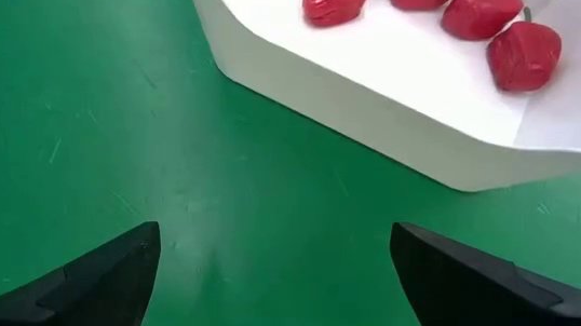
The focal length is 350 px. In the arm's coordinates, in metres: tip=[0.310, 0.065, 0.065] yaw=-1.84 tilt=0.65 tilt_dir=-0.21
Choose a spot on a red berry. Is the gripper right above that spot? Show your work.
Red berry: at (482, 10)
Where the gripper would land: (276, 263)
Offset right in the picture ~ 0.117 m
Offset up in the picture ~ 0.138 m
Picture right, in the arm's axes = (cos(yaw), sin(yaw)) = (cos(-1.84), sin(-1.84)) = (-0.266, -0.964)
Picture up, in the arm's axes = (-sin(yaw), cos(yaw)) = (0.964, -0.266)
Move = offset right * picture right + offset up * picture up = 0.117 * (-0.266, -0.964) + 0.138 * (0.964, -0.266) = (0.102, -0.149) m
Goal = tip + move = (0.310, 0.065) + (0.102, -0.149) = (0.412, -0.084) m
Length of the move = sqrt(0.102**2 + (-0.149)**2) = 0.181 m
Lined up (within 0.02 m)? 0.181 >= 0.02, so no
